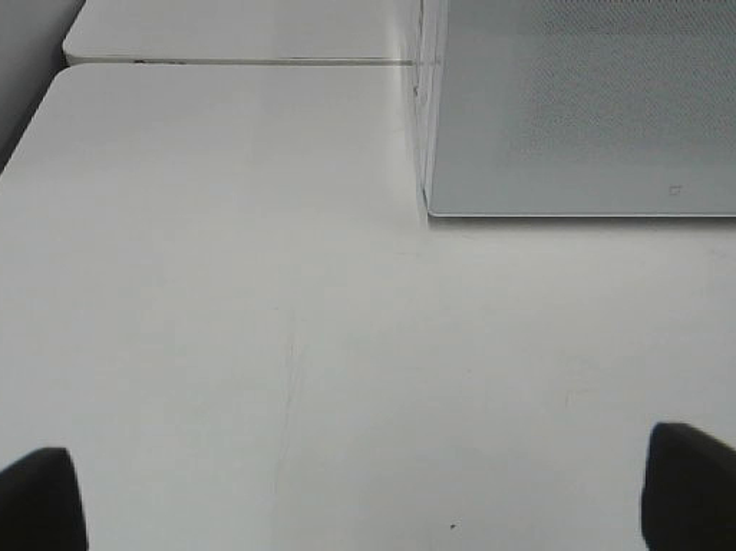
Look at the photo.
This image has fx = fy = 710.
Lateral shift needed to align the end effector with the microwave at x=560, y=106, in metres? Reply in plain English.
Approximately 0.13 m right.
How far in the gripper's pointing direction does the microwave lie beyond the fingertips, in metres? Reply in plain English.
0.36 m.
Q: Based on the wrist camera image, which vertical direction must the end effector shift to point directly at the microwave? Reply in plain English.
Up, in the camera frame.
